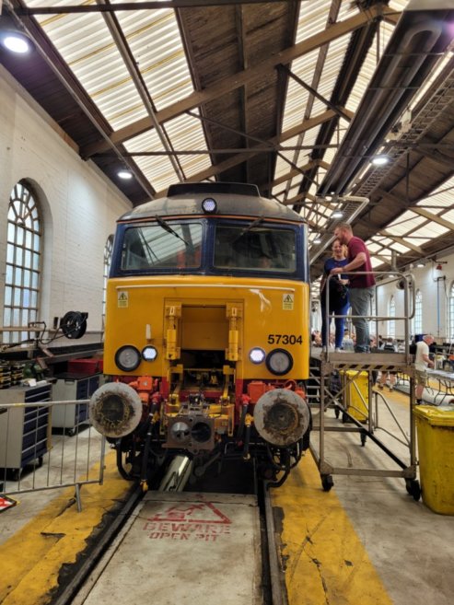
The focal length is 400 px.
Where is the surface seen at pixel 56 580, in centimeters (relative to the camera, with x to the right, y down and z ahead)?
(-130, 213, 305)

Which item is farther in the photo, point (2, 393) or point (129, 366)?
point (2, 393)

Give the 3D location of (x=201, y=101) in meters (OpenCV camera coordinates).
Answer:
(-0.59, -4.58, 9.09)

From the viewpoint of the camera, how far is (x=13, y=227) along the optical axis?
26.6ft

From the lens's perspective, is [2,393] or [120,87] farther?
[120,87]

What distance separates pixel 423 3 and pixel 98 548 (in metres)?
5.93

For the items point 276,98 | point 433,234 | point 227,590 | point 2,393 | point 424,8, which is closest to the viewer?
point 227,590

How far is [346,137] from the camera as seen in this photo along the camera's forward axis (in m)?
6.85

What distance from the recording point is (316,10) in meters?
7.99

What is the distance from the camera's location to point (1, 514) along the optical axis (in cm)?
416

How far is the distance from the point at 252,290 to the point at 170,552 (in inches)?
102

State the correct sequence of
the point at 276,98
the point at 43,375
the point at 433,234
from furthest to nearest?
the point at 433,234
the point at 276,98
the point at 43,375

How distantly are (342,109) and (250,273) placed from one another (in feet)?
26.8

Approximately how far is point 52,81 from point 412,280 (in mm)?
7736

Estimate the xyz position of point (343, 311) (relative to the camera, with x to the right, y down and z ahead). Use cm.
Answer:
(176, 14, 600)

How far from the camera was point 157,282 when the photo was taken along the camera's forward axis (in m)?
4.47

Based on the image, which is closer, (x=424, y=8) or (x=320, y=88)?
(x=424, y=8)

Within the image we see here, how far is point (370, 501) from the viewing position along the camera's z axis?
4.68m

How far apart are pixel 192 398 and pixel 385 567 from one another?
2.23 meters

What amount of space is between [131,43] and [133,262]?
527 centimetres

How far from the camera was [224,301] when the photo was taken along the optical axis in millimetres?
4406

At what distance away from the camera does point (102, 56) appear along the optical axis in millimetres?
7848

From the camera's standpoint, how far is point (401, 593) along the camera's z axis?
3000 mm
